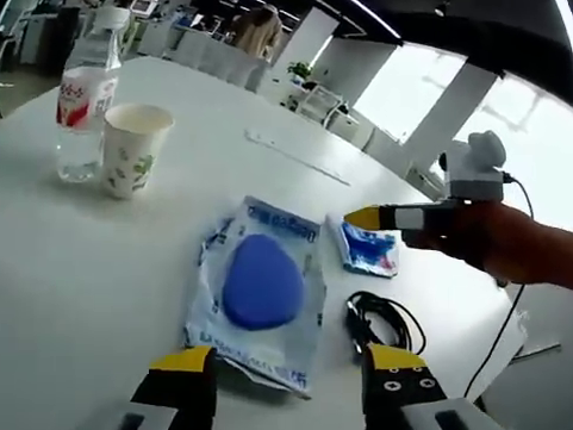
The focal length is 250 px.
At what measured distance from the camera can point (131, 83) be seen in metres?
0.453

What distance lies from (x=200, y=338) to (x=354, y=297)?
20.1 centimetres

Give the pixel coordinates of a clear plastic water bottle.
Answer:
[87,97]

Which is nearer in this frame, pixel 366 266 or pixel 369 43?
pixel 366 266

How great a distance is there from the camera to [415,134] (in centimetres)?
294.9

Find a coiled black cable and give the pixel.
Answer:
(382, 318)

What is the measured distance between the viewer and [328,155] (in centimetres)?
74.7

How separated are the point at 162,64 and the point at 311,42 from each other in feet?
17.201

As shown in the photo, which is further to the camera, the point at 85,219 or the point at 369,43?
the point at 369,43

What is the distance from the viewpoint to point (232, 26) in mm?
2173

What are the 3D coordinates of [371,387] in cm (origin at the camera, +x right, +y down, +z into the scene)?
(3.0, 6.0, 6.9)

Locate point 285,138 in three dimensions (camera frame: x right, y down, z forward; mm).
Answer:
(-4, -202, 648)

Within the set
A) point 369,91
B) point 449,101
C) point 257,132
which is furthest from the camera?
point 369,91

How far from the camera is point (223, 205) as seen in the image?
0.290 m

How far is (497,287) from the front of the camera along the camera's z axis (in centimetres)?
101.0

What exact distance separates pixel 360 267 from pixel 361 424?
21.9cm

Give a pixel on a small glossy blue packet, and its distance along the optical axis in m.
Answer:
[368,247], 0.375 m

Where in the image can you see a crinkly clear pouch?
[310, 310]

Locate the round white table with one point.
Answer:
[20, 300]

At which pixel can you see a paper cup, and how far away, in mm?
[132, 149], 178 mm

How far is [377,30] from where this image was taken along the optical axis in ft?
12.711

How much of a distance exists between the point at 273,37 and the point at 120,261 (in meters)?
2.927

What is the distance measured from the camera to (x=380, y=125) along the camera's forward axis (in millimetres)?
3596
